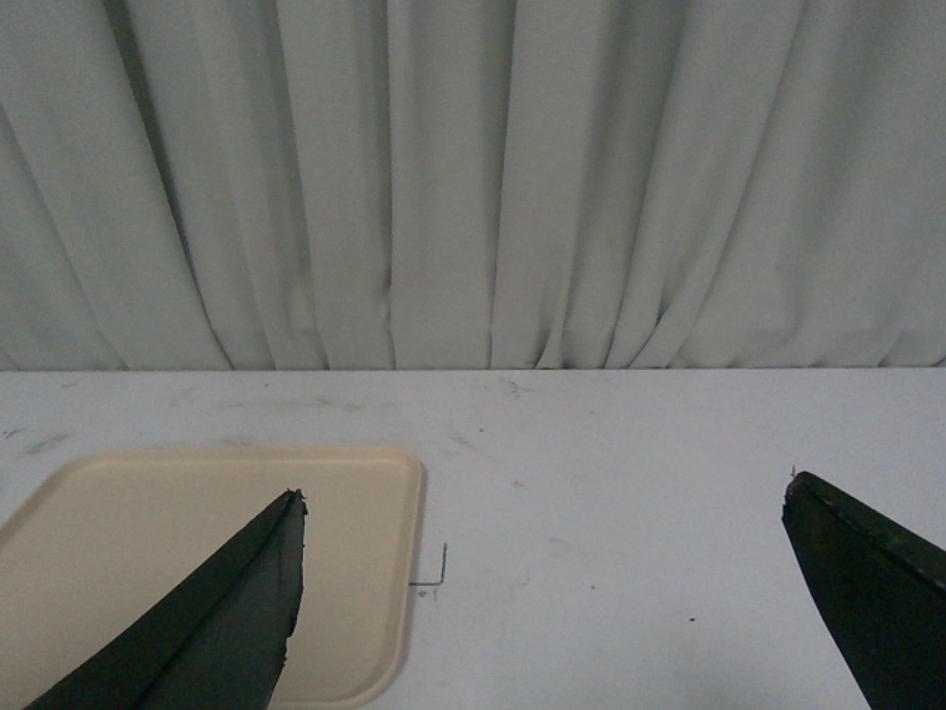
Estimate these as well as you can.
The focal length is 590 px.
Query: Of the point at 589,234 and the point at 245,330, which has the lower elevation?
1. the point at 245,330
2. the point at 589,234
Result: 1
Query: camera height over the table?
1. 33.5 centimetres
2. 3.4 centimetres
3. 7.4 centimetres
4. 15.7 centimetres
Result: 1
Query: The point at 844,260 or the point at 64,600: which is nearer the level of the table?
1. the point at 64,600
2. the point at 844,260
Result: 1
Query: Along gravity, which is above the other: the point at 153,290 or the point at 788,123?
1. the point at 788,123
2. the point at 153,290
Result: 1
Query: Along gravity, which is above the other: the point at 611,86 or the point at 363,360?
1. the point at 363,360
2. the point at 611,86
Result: 2
